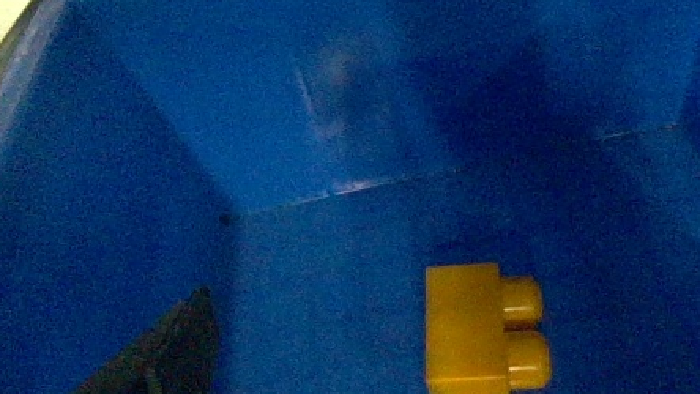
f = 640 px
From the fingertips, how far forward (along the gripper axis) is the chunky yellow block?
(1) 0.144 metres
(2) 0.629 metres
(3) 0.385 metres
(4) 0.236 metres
(1)

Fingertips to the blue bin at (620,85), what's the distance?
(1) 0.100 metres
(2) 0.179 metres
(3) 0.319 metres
(3)

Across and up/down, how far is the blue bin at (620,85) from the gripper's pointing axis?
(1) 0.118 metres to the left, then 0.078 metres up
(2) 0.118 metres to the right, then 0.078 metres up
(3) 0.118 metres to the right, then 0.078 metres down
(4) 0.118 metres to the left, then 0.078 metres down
(3)

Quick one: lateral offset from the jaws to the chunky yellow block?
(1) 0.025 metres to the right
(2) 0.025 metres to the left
(1)

